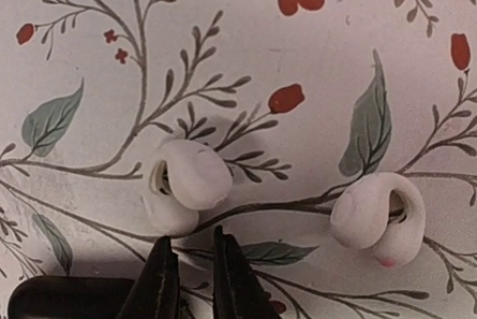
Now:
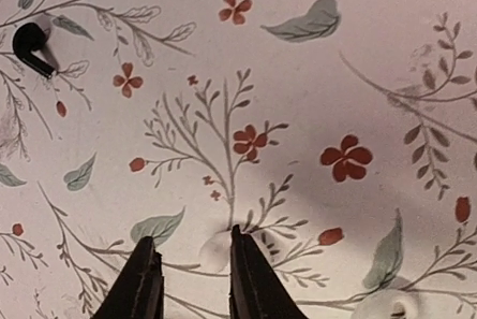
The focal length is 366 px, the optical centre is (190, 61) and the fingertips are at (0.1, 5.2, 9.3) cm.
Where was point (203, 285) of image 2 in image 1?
[117, 195]
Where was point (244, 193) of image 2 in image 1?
[159, 47]
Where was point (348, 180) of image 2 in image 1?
[302, 13]
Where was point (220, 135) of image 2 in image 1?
out of view
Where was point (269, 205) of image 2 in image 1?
[194, 60]
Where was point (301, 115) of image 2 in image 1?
out of view
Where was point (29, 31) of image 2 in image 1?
out of view
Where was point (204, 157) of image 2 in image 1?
[104, 5]
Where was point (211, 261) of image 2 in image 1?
[123, 156]
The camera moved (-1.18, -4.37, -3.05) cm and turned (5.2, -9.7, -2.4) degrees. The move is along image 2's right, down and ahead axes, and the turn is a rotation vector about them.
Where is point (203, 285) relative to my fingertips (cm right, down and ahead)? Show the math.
In image 1: (117, 195)
Lens distortion: too large to triangulate
Depth by eye: about 13.3 cm
Right of the camera: about 0.6 cm
Down from the camera: about 9.3 cm
Offset = (right, down, depth) - fingertips = (0.6, 9.3, 13.3) - (0.1, 5.2, 9.3) = (0.5, 4.1, 4.0) cm
Between the fingers? no
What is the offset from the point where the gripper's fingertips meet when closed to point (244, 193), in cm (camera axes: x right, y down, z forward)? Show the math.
In image 1: (159, 47)
Lens distortion: small
With the camera's turn undone = (159, 47) rotated by (-5.2, 9.7, 2.4) degrees = (221, 80)
Parallax in y = 80 - 193 = -113 px
Pixels from centre = 80 - 61 = 19 px
Depth = (focal length * move down - pixels from centre * move ahead) / parallax = (366 * (-4.37) - 19 * (-3.05)) / (-113) = (-1599.42 - (-57.95)) / (-113) = -1541.47 / (-113) = 13.6 cm
Right of the camera: about 2.1 cm
Down from the camera: about 5.1 cm
Offset = (right, down, depth) - fingertips = (2.1, 5.1, 13.6) - (0.1, 5.2, 9.3) = (2.0, -0.1, 4.3) cm
Between the fingers? no
